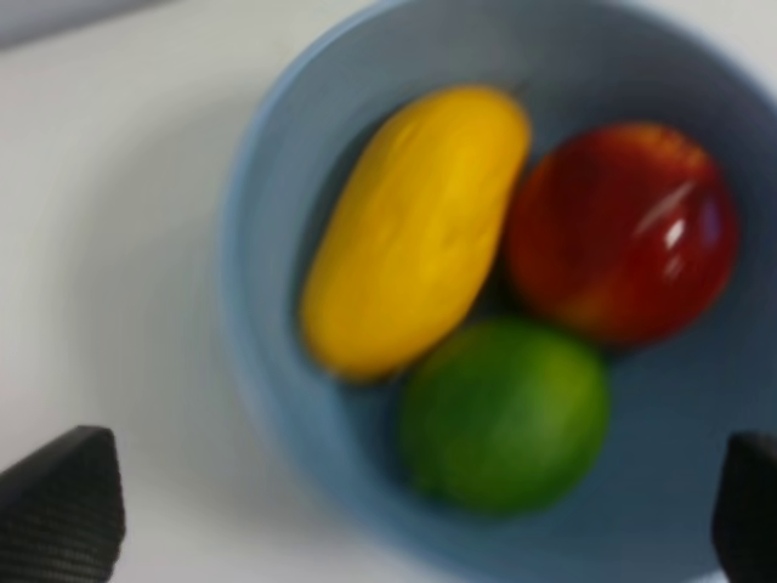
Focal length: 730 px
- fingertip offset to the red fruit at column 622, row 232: 6.6cm to the right / 0.6cm up / 11.2cm forward
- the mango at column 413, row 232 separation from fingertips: 11.7cm
